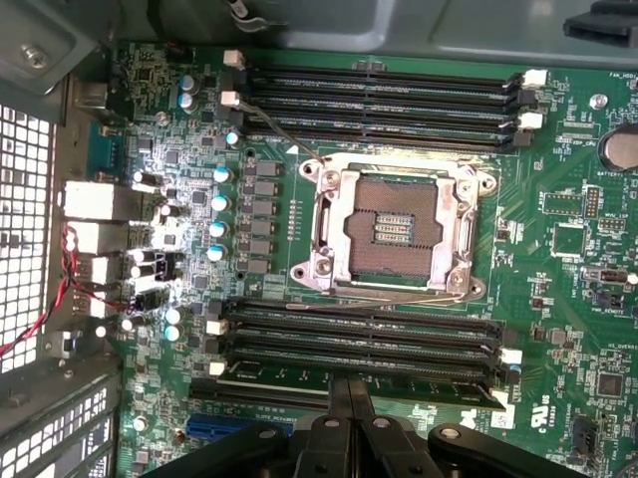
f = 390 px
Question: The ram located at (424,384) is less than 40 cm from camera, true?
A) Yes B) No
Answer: A)

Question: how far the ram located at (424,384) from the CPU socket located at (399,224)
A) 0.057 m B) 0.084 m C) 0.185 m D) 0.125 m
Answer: B)

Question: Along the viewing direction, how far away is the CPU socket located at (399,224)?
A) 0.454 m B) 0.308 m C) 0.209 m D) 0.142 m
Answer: C)

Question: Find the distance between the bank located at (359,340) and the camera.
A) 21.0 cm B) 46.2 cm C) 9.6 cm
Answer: A)

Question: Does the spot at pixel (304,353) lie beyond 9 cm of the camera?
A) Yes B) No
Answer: A)

